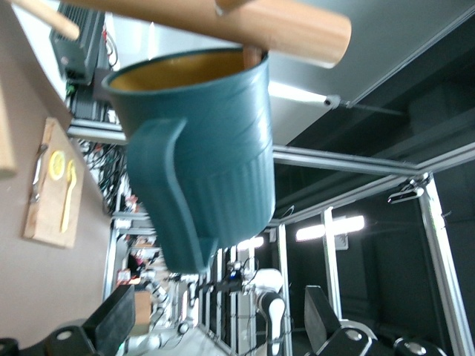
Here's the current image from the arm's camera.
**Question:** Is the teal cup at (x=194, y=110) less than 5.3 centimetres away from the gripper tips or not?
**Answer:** No

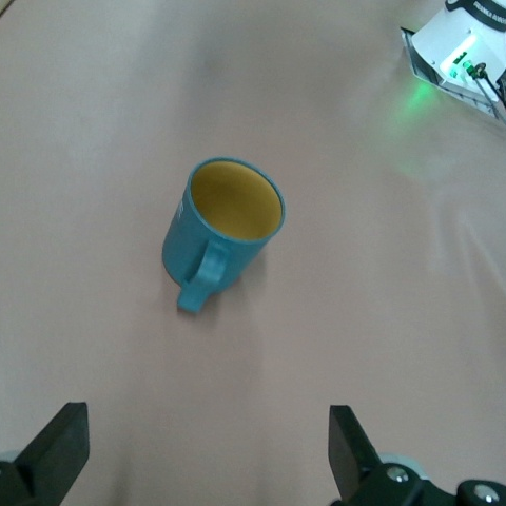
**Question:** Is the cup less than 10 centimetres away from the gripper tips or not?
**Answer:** No

